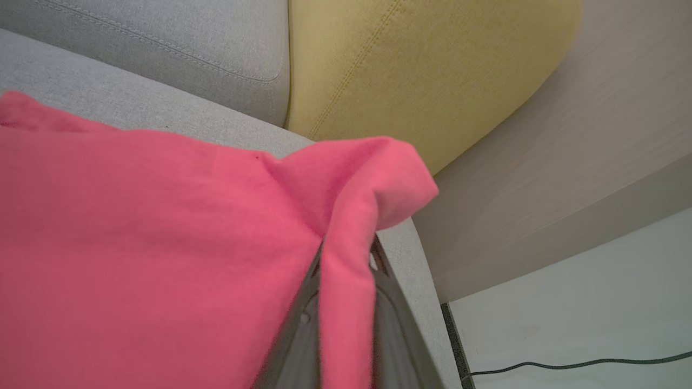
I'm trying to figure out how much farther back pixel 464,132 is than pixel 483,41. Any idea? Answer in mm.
~127 mm.

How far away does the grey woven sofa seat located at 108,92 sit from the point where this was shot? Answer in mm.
~222 mm.

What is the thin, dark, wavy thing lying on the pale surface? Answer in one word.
Cable

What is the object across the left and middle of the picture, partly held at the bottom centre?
It is a piece of pinkish-red cloth.

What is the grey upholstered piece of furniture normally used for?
Sitting on

